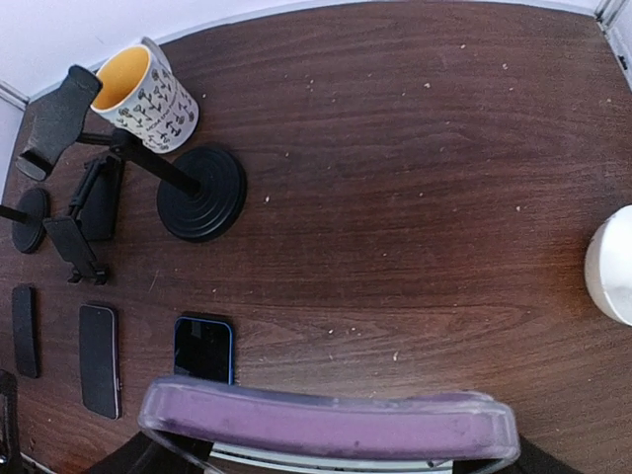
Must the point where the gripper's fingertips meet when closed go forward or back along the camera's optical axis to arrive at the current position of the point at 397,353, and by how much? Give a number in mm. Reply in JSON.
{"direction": "forward", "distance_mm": 208}

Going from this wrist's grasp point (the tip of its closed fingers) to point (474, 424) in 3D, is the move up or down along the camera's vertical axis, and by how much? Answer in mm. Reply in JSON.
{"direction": "up", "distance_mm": 23}

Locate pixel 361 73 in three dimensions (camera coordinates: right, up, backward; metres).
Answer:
(0.049, 0.192, -0.366)

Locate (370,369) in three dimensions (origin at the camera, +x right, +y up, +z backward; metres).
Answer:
(0.048, -0.129, -0.301)

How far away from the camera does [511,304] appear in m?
0.29

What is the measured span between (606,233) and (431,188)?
7.23 inches

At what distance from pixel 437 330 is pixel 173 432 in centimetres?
29.0

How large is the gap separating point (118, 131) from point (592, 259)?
0.43 meters

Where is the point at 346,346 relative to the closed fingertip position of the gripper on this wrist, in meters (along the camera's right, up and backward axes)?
(0.023, -0.052, -0.217)

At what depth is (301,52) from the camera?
1.266 ft

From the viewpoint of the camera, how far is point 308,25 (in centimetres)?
39.6

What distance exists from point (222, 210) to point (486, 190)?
0.905 ft

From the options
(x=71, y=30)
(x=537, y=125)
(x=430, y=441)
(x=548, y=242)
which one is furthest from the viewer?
(x=71, y=30)

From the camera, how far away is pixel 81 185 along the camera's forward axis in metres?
0.35

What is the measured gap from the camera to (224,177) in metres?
0.35

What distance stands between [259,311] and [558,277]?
1.028ft

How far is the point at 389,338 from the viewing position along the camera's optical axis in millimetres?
304

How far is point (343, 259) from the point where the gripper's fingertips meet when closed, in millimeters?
237

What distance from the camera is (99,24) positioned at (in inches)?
15.59

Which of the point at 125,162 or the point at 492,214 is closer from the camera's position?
the point at 492,214

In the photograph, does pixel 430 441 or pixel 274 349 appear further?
pixel 274 349

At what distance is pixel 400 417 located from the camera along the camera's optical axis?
4.8 cm

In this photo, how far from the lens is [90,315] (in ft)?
1.16

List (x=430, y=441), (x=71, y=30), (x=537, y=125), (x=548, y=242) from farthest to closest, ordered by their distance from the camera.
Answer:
1. (x=71, y=30)
2. (x=537, y=125)
3. (x=548, y=242)
4. (x=430, y=441)

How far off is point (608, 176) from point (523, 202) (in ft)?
0.45

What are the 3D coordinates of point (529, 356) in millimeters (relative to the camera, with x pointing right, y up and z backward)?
(209, -122, -276)

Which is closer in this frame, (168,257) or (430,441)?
(430,441)
